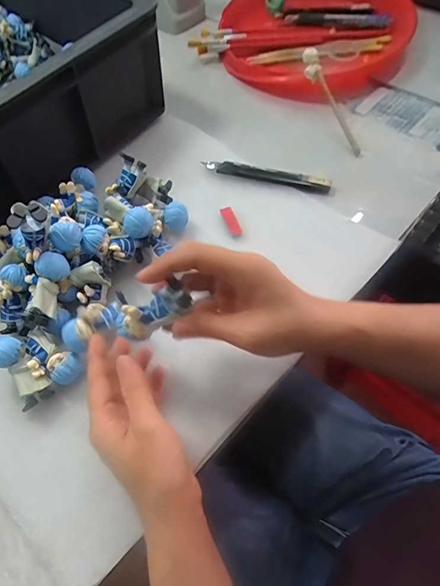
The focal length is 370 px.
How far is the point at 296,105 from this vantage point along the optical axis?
1.738ft

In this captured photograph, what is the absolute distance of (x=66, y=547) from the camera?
236 mm

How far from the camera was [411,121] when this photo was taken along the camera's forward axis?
0.503 metres

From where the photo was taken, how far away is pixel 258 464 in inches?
19.16

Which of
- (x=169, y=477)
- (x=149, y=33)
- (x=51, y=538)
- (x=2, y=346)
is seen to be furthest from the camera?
(x=149, y=33)

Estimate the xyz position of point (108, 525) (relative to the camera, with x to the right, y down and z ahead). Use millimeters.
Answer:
(-83, 172, 250)

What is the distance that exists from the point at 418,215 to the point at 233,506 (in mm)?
374

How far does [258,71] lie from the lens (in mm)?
545

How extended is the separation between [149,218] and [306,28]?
41.5cm

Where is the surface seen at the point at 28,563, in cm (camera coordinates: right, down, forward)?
(-13.6, 19.3, 22.9)

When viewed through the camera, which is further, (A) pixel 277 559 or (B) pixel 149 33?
(B) pixel 149 33

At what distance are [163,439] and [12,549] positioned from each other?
14.9 centimetres

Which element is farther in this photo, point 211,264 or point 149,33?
point 149,33

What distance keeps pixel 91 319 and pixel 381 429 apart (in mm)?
375

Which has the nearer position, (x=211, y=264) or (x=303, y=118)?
(x=211, y=264)

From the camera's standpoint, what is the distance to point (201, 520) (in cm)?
22.6

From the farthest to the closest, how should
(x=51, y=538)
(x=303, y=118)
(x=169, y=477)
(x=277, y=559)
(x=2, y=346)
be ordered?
(x=303, y=118) → (x=277, y=559) → (x=2, y=346) → (x=51, y=538) → (x=169, y=477)

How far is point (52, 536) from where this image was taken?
0.239 m

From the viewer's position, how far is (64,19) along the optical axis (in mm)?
496

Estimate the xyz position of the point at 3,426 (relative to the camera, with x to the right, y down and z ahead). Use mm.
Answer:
(-182, 113, 279)

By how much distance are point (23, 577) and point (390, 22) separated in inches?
29.80

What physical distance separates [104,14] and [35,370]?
1.336ft

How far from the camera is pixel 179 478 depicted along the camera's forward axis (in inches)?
8.35
